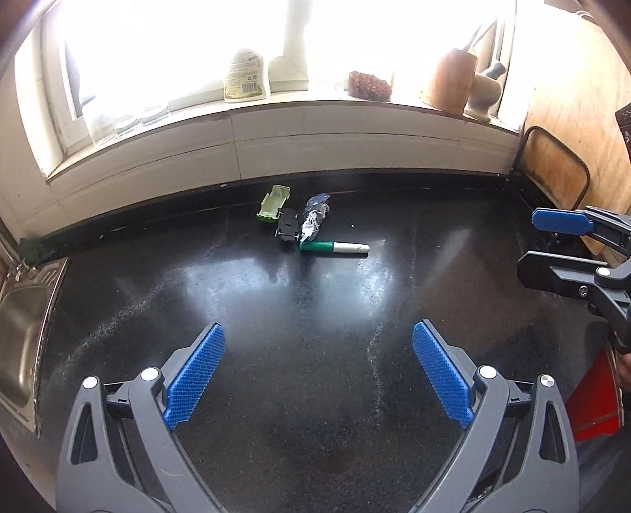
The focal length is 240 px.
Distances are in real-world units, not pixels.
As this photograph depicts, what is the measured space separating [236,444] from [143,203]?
0.427m

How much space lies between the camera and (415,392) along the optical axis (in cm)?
22.2

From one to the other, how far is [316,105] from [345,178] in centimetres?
14.8

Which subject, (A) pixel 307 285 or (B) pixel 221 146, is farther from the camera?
(B) pixel 221 146

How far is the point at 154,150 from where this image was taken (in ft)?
1.022

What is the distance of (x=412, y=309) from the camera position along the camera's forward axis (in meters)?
0.293

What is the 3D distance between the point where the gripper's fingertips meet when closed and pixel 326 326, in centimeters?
15.4

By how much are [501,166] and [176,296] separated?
30.28 inches

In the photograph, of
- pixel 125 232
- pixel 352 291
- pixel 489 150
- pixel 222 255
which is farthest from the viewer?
pixel 489 150

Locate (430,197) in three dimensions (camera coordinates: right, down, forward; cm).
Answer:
(23.7, -12.2, 45.6)

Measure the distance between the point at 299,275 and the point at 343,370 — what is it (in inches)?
5.45

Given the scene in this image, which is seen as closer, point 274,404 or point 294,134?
point 274,404

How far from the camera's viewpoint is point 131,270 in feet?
1.039

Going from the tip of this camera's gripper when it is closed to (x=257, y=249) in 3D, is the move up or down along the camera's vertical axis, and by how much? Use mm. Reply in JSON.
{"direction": "up", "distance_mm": 46}

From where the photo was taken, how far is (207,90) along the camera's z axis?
1.083ft

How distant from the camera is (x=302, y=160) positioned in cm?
40.0

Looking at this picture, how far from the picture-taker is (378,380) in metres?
0.234

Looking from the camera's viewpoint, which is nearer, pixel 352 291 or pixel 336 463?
pixel 336 463

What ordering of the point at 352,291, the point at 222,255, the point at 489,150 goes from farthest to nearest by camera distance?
the point at 489,150 > the point at 222,255 > the point at 352,291

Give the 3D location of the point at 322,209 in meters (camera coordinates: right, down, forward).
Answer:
(0.009, -0.074, 0.379)

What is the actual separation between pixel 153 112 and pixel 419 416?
1.928ft

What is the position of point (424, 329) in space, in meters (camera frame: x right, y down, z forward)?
(0.050, 0.034, 0.101)

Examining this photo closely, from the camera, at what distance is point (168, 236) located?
1.205ft

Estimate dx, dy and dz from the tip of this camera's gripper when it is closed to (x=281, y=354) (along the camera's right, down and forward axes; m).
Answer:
(-0.039, 0.075, 0.122)

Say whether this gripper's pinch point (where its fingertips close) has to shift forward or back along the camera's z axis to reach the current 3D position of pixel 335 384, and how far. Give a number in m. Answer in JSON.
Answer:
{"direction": "forward", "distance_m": 0.102}

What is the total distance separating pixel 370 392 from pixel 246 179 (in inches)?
15.04

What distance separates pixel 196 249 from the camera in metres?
0.348
